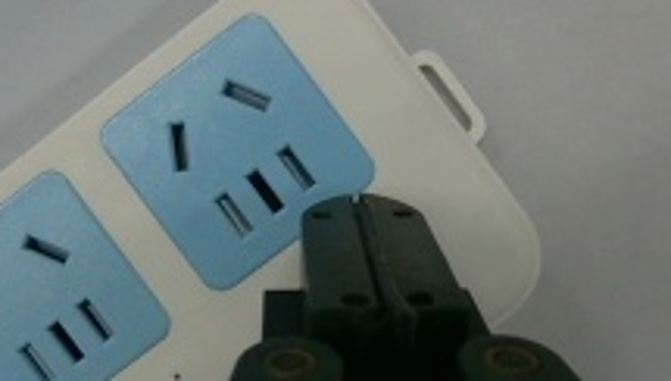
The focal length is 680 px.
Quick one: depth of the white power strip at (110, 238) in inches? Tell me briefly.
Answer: 4.4 in from the camera.
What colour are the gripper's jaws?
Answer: The gripper's jaws are black.
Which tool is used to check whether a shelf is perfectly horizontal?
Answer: A spirit level
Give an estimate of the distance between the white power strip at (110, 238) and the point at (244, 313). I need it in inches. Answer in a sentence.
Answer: They're about 1.0 in apart.
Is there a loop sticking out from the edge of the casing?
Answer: Yes, there is.
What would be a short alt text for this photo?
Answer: Robot gripper over a power strip
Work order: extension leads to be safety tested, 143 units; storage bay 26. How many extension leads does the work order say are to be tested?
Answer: The work order lists 143 units to be tested.
